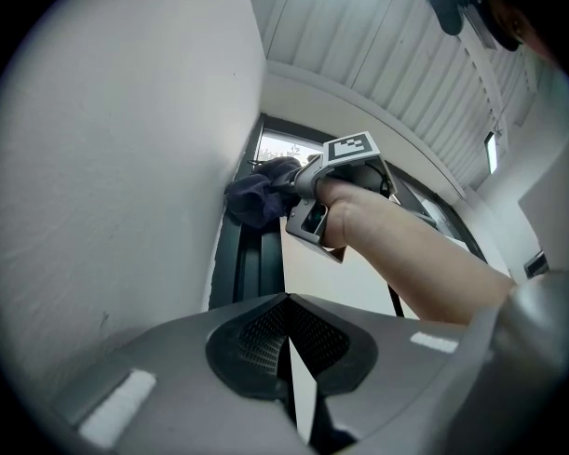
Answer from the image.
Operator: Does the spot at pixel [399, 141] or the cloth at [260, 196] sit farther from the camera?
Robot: The spot at pixel [399, 141] is further away.
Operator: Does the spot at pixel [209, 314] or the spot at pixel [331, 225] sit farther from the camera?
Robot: The spot at pixel [331, 225] is further away.
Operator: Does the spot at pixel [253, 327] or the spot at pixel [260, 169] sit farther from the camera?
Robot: The spot at pixel [260, 169] is further away.
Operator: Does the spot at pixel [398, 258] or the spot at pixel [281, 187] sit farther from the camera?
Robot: The spot at pixel [281, 187] is further away.
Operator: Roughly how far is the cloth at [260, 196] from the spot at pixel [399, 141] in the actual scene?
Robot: Straight line: 1596 mm.
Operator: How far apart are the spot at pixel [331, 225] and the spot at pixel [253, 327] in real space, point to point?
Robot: That's roughly 112 mm.
